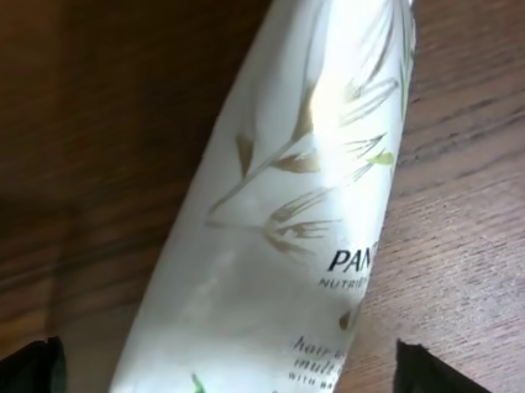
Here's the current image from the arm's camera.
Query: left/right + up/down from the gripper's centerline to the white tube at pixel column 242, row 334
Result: Right 0.6 cm, up 0.5 cm.
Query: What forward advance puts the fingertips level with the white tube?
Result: 0.6 cm.
